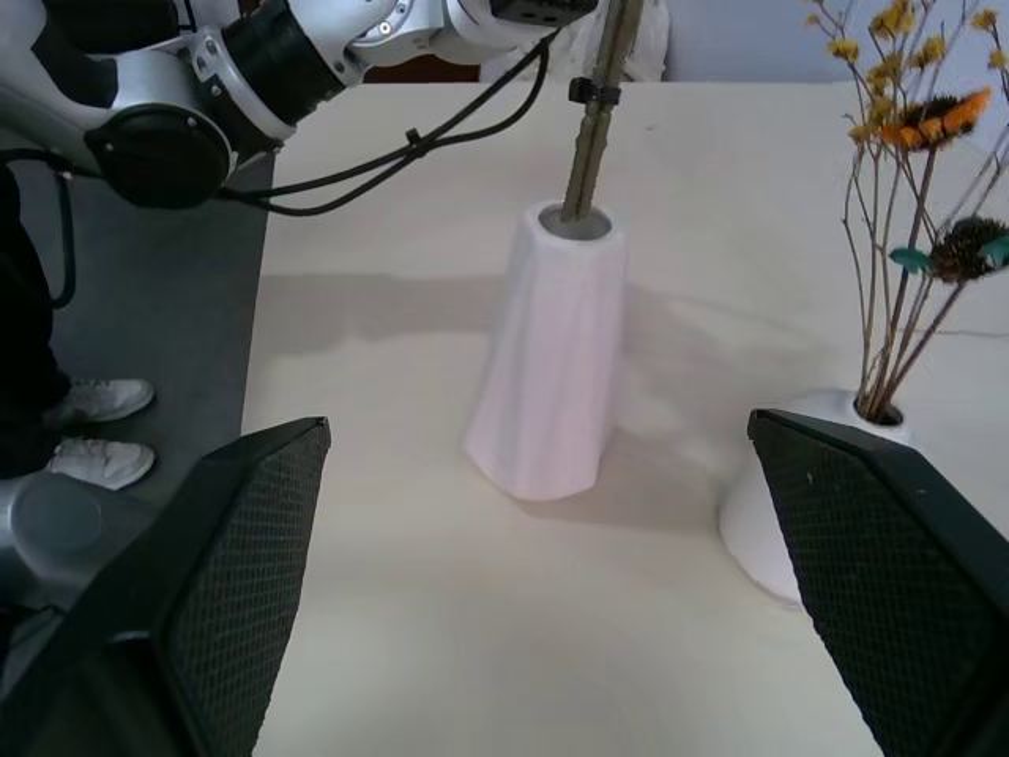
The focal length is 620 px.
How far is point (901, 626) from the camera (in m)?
0.07
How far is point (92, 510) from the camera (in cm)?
39.2
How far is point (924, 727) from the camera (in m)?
0.06
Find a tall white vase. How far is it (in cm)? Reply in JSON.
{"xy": [541, 425], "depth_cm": 28.2}
